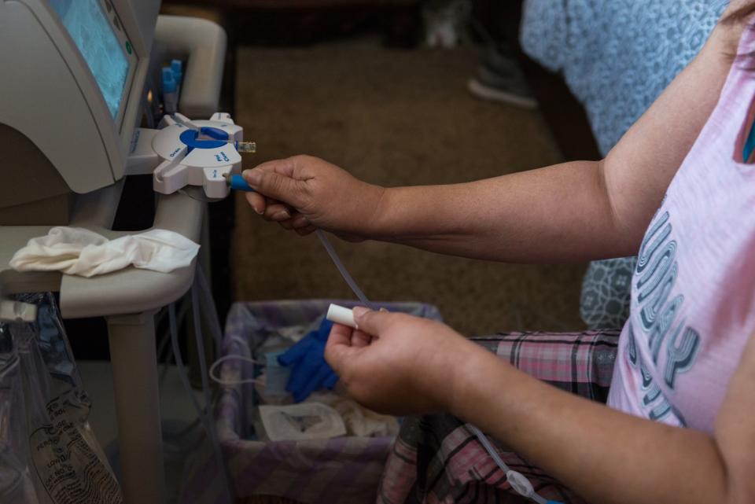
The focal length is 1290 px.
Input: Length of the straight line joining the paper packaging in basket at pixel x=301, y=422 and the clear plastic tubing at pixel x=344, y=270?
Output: 0.47 meters
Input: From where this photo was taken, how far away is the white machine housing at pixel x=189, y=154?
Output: 1.62 meters
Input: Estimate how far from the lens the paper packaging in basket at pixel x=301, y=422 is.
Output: 2.13 meters
